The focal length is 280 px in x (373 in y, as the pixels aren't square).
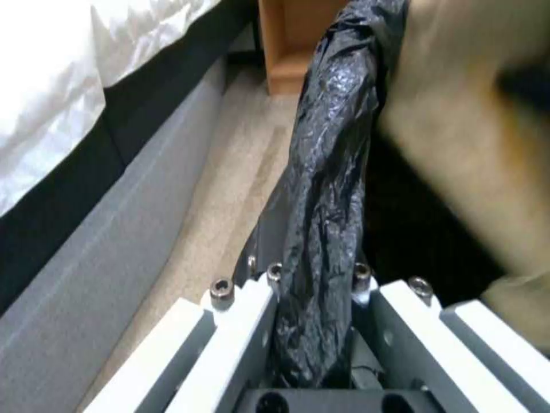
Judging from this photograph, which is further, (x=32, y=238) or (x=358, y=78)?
(x=32, y=238)

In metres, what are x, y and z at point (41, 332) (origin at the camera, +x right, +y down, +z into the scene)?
(-0.328, 0.133, 0.387)

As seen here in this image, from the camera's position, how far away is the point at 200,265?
2.083ft

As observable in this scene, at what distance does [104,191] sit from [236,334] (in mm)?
532

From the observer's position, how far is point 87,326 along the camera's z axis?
456mm

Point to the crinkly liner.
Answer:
(327,172)

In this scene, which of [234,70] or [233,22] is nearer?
[233,22]

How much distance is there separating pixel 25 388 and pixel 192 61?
2.082ft

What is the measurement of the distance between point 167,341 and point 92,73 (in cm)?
43.1

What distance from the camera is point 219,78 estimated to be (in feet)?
3.643

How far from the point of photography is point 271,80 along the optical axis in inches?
44.72

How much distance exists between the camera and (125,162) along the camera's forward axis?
0.556m

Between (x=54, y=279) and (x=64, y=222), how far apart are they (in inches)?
2.68

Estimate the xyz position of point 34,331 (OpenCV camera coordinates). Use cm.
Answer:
(-32.9, 12.9, 37.8)

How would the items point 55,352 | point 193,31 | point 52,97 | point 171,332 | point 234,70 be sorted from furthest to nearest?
point 234,70 > point 193,31 > point 55,352 > point 52,97 > point 171,332

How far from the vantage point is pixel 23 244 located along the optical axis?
0.377 metres

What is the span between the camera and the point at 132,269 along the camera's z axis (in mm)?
544

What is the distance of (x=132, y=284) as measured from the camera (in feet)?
1.797
